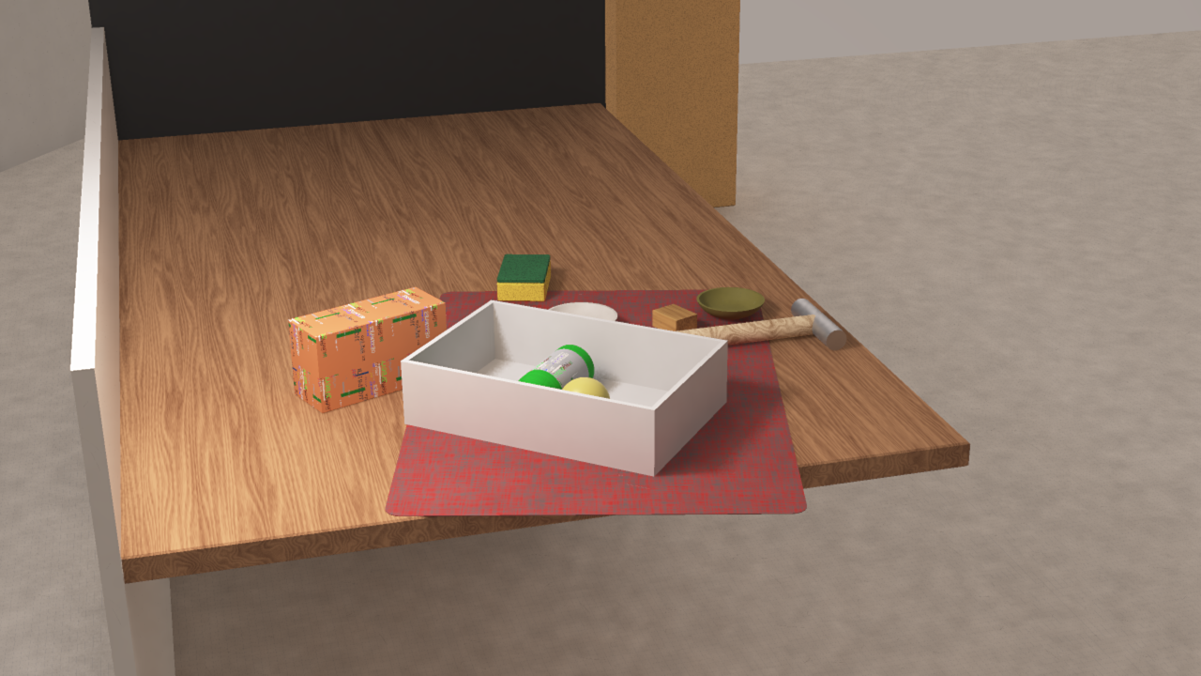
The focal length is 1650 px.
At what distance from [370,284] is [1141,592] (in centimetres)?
154.6

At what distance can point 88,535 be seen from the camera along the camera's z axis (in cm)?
315.5

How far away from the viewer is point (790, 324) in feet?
6.610

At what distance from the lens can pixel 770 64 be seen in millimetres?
6694

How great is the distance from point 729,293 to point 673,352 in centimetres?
29.7

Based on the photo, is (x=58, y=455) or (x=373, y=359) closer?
(x=373, y=359)

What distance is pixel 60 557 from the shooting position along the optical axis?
10.105 ft

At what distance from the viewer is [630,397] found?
1865 millimetres

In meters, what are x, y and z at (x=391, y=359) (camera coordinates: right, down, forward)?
(-0.237, 0.024, 1.876)

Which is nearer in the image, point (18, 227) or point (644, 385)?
point (644, 385)

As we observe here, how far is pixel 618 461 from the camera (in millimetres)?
1705

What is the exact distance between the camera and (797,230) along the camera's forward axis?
15.664ft

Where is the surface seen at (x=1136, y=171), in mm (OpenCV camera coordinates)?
(1716, -533, 5282)

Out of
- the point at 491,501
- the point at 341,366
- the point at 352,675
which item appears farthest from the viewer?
the point at 352,675

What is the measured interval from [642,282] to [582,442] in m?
0.538

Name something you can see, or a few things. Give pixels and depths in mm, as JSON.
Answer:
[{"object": "sponge", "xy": [524, 278], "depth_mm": 2141}, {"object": "bowl", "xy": [730, 302], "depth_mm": 2128}]

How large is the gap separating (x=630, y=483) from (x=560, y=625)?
4.016 ft

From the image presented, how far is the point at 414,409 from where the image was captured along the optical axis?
5.908 feet
